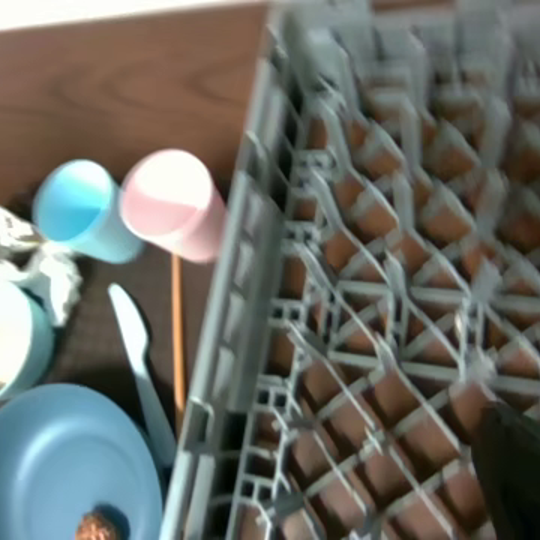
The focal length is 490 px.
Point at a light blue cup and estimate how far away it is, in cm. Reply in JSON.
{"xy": [86, 188], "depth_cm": 42.9}
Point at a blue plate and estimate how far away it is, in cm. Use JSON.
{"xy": [69, 465], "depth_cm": 42.3}
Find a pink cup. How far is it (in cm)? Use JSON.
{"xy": [173, 204], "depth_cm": 41.2}
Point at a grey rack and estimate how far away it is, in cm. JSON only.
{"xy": [465, 263], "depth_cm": 35.4}
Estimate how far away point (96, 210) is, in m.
0.445
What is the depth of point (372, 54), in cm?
41.7
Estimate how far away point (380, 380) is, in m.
0.353
